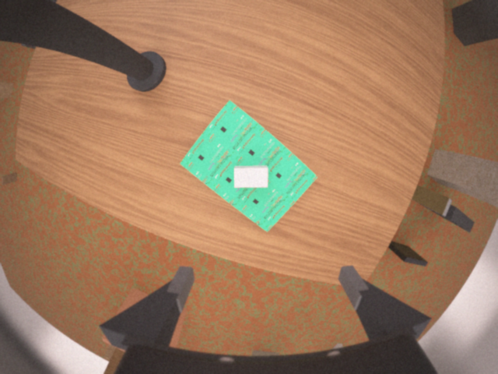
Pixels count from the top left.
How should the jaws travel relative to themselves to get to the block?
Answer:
It's 1.4 centimeters left, 1.1 centimeters up and 26.9 centimeters forward.
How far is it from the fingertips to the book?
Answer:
roughly 30.3 centimeters
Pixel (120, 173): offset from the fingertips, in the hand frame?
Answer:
About 31.7 centimeters left, 1.4 centimeters up and 30.1 centimeters forward.
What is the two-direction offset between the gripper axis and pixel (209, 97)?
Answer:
9.6 centimeters left and 16.3 centimeters up.
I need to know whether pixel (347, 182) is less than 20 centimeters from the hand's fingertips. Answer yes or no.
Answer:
no
